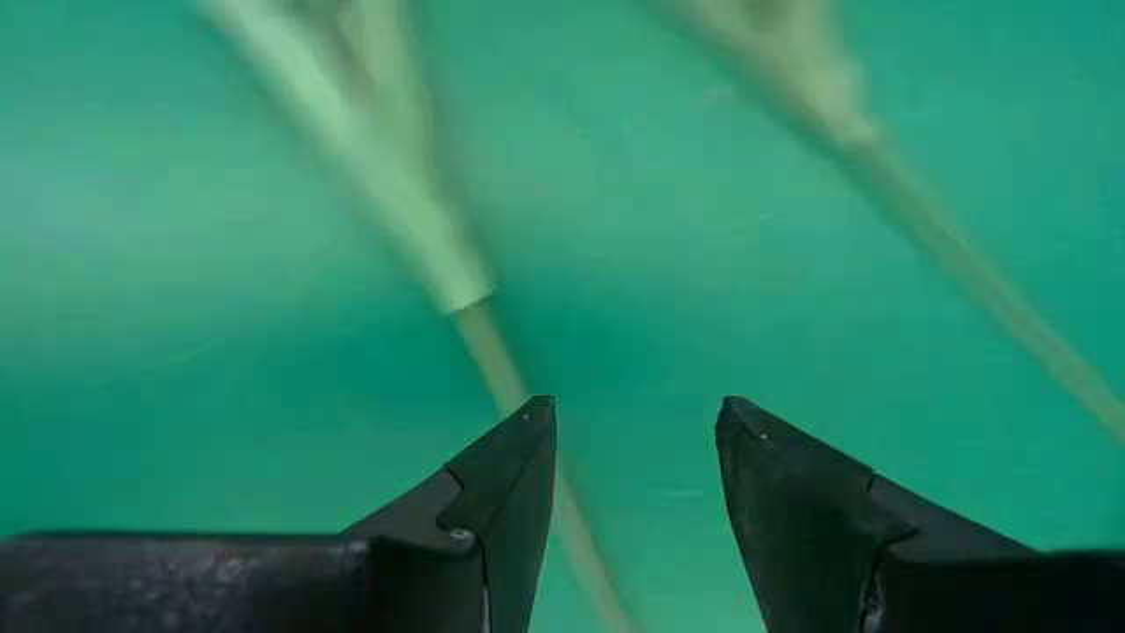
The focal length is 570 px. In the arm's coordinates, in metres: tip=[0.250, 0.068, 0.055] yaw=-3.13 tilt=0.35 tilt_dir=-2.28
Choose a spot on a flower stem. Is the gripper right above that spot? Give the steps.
Flower stem: at (498, 361)
Where the gripper would land: (547, 362)
Offset right in the picture ≈ -0.016 m
Offset up in the picture ≈ 0.001 m
Picture right, in the arm's axes = (cos(yaw), sin(yaw)) = (cos(-3.13), sin(-3.13)) = (-1.000, -0.012)
Picture up, in the arm's axes = (-sin(yaw), cos(yaw)) = (0.012, -1.000)
Move = offset right · picture right + offset up · picture up = -0.016 · (-1.000, -0.012) + 0.001 · (0.012, -1.000) = (0.016, -0.001) m
Target = tip + move = (0.250, 0.068) + (0.016, -0.001) = (0.266, 0.067) m
Distance to move = √(0.016² + (-0.001)²) = 0.016 m
Lined up (within 0.02 m)? 0.016 < 0.02, so yes
